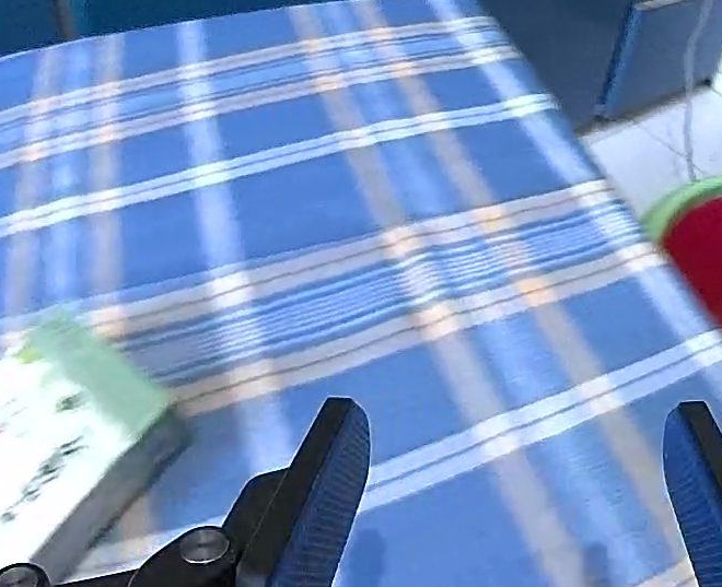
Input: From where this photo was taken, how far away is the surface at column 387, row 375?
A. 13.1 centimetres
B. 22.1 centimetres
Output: B
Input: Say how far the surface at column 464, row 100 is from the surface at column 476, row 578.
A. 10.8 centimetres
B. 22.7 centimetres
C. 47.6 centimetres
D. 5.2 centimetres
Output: B
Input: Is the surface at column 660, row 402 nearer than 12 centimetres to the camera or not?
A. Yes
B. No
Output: B
